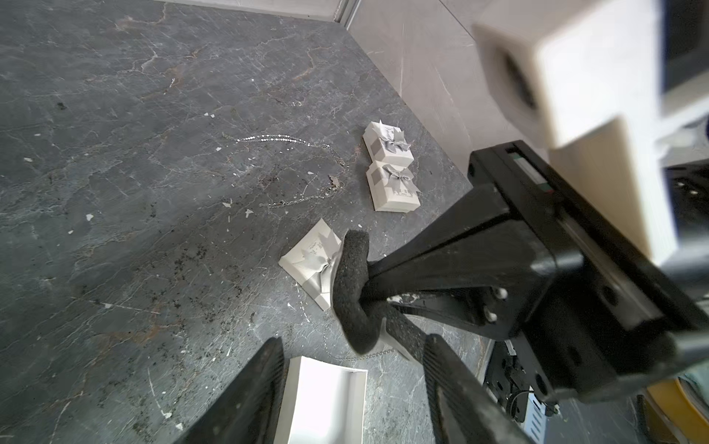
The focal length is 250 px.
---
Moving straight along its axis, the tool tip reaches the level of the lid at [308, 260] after 16.5 cm.
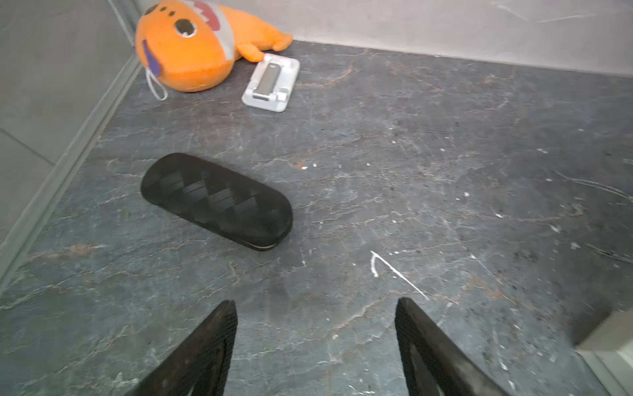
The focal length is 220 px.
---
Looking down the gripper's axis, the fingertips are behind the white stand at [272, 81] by 29.2 cm.
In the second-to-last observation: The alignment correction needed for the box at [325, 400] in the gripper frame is 2.8 cm to the left and 18.0 cm down.
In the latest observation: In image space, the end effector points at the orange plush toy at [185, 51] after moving up.
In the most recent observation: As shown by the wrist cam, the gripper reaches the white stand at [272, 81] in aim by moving up.
